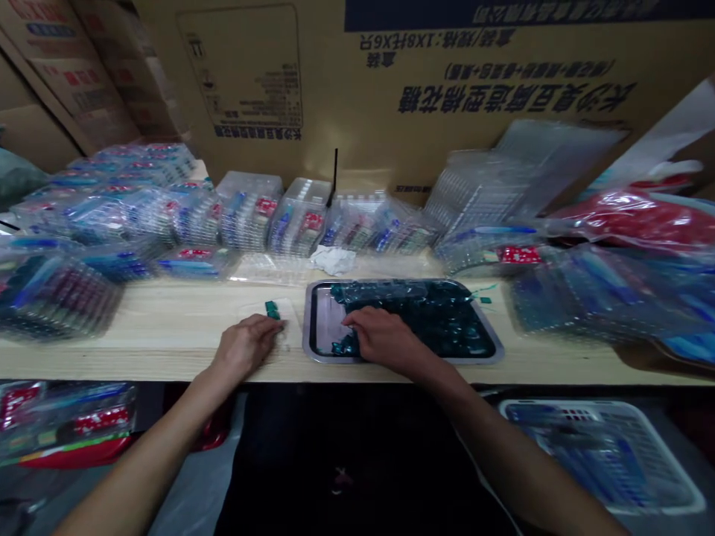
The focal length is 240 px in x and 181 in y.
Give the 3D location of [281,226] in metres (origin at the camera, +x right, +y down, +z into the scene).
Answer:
(-0.154, -0.111, 0.462)

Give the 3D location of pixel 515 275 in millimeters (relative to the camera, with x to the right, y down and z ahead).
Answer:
(311, 21, 546)

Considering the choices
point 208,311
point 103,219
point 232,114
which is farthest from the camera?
point 232,114

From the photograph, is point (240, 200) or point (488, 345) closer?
point (488, 345)

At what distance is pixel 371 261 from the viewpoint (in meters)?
0.502

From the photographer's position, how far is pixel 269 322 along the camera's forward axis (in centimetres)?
35.4

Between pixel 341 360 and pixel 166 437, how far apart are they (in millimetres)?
236

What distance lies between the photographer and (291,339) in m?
0.391

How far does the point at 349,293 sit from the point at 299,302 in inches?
4.07

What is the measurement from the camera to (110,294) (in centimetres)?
38.8

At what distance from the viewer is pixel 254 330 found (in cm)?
31.3

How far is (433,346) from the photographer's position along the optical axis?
0.401 m

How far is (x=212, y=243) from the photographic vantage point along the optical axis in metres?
0.523

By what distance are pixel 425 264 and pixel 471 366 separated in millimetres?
276

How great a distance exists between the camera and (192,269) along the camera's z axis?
44.0cm

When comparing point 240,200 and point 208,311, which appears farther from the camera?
point 240,200

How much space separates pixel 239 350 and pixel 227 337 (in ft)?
0.103

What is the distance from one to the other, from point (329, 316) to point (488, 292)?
0.324 meters

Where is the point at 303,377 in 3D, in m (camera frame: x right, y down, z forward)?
(-0.081, 0.216, 0.341)

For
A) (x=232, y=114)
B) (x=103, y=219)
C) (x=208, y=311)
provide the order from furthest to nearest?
(x=232, y=114), (x=103, y=219), (x=208, y=311)

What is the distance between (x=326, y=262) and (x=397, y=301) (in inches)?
6.69

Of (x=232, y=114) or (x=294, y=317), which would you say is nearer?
(x=294, y=317)

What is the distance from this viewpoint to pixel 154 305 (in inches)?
15.98
